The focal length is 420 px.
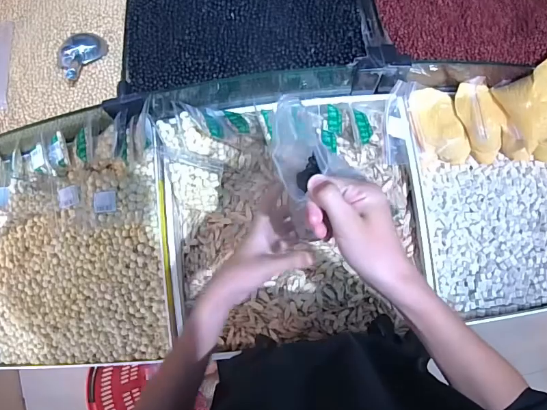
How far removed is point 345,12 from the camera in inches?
25.43

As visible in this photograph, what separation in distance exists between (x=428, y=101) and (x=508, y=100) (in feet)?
0.484

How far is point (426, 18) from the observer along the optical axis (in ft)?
2.102

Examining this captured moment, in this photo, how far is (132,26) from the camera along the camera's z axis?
2.165ft

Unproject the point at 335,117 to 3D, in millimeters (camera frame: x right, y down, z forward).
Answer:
(102, -148, 689)

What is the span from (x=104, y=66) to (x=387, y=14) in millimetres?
493

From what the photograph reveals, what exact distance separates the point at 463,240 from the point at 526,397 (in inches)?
15.75

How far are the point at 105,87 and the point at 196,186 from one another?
24.6 centimetres

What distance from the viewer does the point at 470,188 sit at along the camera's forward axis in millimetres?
705

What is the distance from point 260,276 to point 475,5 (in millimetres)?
631

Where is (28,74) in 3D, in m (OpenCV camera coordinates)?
(-0.445, -0.255, 0.655)

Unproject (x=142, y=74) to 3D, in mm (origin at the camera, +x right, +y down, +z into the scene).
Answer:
(-210, -218, 642)

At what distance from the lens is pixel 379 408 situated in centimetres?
32.0

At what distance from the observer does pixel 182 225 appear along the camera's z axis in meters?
0.730

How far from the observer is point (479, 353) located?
1.076ft

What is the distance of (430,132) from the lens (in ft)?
2.229

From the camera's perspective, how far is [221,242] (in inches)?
27.47

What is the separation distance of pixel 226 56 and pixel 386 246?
0.428 meters
